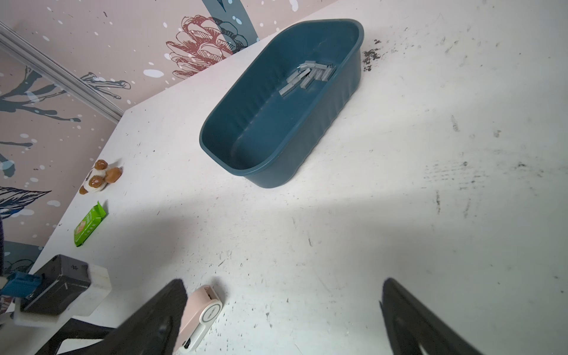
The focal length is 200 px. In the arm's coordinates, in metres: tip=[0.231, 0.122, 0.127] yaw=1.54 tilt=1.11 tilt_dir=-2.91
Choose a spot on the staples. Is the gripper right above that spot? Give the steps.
Staples: at (307, 77)
Where the gripper would land: (340, 300)
Error right in the image ~ -0.002 m
Error up in the image ~ 0.307 m
Image right, in the arm's axes = (cos(yaw), sin(yaw)) = (cos(1.54), sin(1.54)) = (0.031, 1.000)
Image up, in the arm's axes = (-sin(yaw), cos(yaw)) = (-1.000, 0.031)
Move = error right * image right + error up * image up = -0.002 * (0.031, 1.000) + 0.307 * (-1.000, 0.031) = (-0.307, 0.008) m
New position = tip + move = (0.231, 0.122) + (-0.307, 0.008) = (-0.076, 0.130) m
Length of the move = sqrt((-0.307)**2 + 0.008**2) = 0.307 m
Lined up (within 0.02 m)? 0.307 >= 0.02, so no
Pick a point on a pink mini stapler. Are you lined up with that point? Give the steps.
Pink mini stapler: at (200, 312)
Where the gripper would land: (340, 300)
Error right in the image ~ -0.138 m
Error up in the image ~ -0.008 m
Image right, in the arm's axes = (cos(yaw), sin(yaw)) = (cos(1.54), sin(1.54)) = (0.031, 1.000)
Image up, in the arm's axes = (-sin(yaw), cos(yaw)) = (-1.000, 0.031)
Move = error right * image right + error up * image up = -0.138 * (0.031, 1.000) + (-0.008) * (-1.000, 0.031) = (0.004, -0.138) m
New position = tip + move = (0.231, 0.122) + (0.004, -0.138) = (0.235, -0.016) m
Length of the move = sqrt(0.004**2 + (-0.138)**2) = 0.138 m
Lined up (within 0.02 m)? 0.138 >= 0.02, so no
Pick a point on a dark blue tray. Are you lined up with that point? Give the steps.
Dark blue tray: at (261, 129)
Where the gripper would land: (340, 300)
Error right in the image ~ -0.092 m
Error up in the image ~ 0.236 m
Image right, in the arm's axes = (cos(yaw), sin(yaw)) = (cos(1.54), sin(1.54)) = (0.031, 1.000)
Image up, in the arm's axes = (-sin(yaw), cos(yaw)) = (-1.000, 0.031)
Move = error right * image right + error up * image up = -0.092 * (0.031, 1.000) + 0.236 * (-1.000, 0.031) = (-0.239, -0.085) m
New position = tip + move = (0.231, 0.122) + (-0.239, -0.085) = (-0.008, 0.037) m
Length of the move = sqrt((-0.239)**2 + (-0.085)**2) = 0.254 m
Lined up (within 0.02 m)? 0.254 >= 0.02, so no
